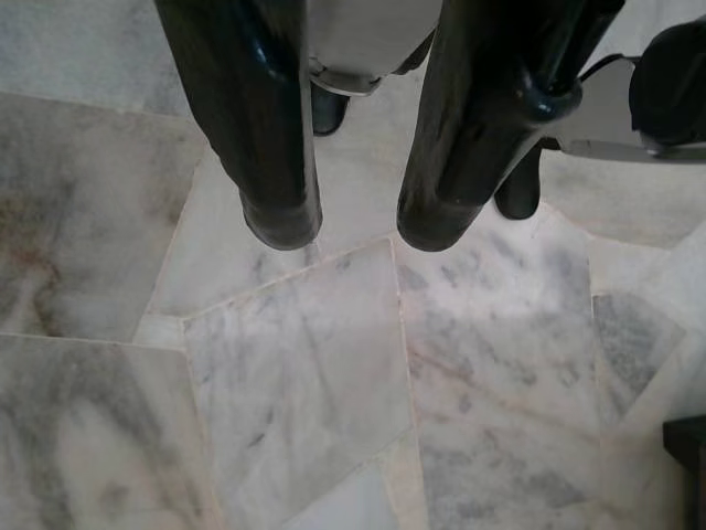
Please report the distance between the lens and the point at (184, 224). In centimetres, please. About 60.0 centimetres.
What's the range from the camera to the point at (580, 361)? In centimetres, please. The camera is 70.8 centimetres from the point at (580, 361).
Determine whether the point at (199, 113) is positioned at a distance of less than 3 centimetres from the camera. no
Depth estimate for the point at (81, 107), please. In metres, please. About 0.565 metres.
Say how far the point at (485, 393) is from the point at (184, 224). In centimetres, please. About 51.9 centimetres, straight-line.
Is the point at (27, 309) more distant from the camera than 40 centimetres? yes
